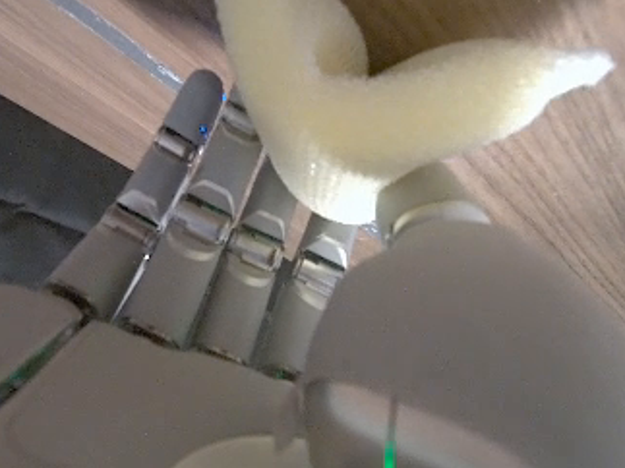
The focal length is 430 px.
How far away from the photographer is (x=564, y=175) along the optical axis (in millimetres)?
150

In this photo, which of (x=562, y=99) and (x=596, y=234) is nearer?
(x=562, y=99)

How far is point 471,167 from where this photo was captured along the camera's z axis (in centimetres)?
16.5

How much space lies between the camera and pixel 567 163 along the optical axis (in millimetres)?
143

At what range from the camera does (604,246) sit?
189 mm

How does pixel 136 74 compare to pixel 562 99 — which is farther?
pixel 136 74

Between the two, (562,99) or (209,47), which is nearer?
(562,99)

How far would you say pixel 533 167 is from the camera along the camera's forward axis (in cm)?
15.2

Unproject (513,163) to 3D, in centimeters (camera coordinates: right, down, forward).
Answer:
(6.4, -2.1, 15.3)

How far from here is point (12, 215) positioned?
1.160 ft

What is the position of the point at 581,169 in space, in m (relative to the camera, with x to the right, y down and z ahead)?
(0.079, -0.018, 0.144)

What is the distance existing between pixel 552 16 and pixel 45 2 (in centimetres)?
18.0

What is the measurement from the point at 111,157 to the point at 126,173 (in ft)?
0.072

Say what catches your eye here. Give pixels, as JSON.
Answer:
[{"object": "bent sponge", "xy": [368, 87]}]

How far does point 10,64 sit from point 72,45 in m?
0.104

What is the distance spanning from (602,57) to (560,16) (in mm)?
13

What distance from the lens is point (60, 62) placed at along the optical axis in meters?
0.224

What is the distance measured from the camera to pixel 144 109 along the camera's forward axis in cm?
24.8
